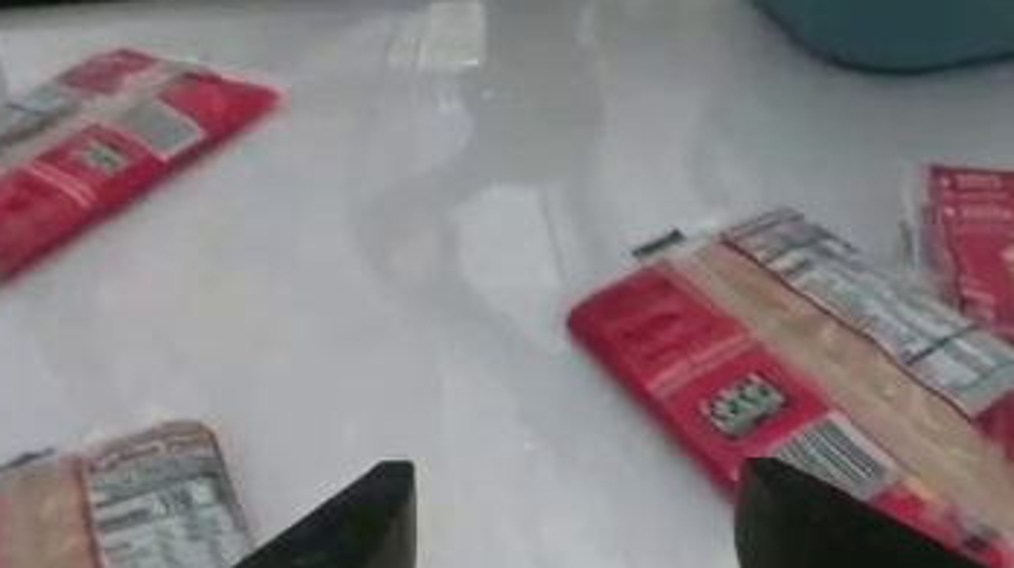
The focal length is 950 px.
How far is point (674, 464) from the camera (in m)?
0.278
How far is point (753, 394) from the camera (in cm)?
28.1
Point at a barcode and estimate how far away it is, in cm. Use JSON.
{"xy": [823, 450], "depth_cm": 26.4}
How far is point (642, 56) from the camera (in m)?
0.472
